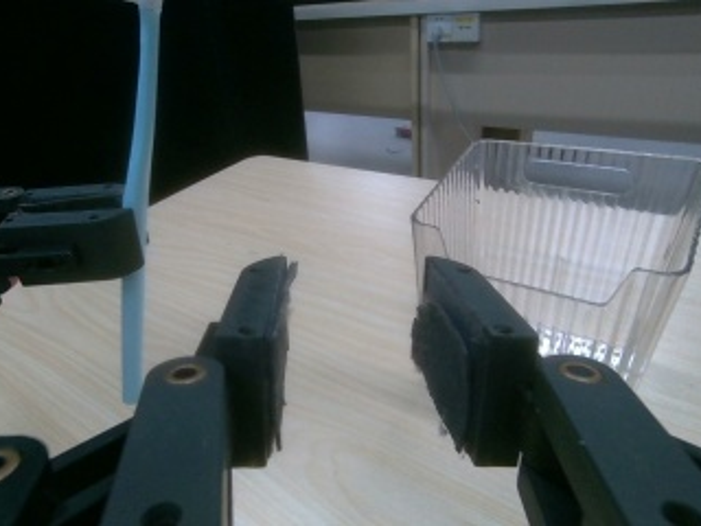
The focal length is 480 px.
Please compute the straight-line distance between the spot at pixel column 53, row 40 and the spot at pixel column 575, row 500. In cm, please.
133.7 centimetres

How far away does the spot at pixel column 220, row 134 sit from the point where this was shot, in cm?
153.5 centimetres

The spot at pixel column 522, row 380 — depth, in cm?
7.4 centimetres

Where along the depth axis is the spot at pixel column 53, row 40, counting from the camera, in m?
1.049 metres

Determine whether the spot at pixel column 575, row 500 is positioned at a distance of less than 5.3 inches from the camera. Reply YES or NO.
YES

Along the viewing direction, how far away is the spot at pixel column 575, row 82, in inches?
56.3 inches

